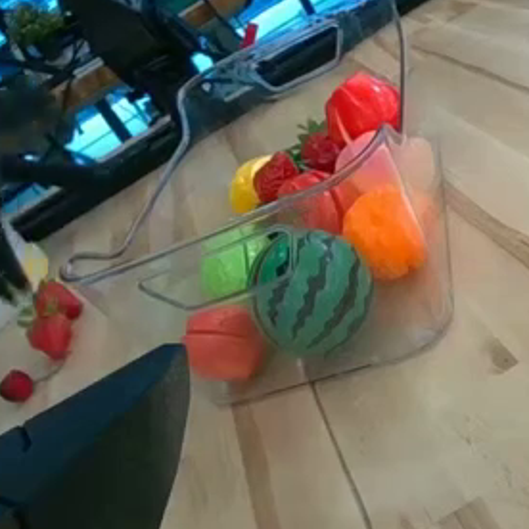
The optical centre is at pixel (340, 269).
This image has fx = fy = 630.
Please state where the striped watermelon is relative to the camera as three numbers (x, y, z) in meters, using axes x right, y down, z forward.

(-0.012, 0.019, 0.288)

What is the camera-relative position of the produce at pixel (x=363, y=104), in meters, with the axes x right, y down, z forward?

(0.017, -0.109, 0.422)

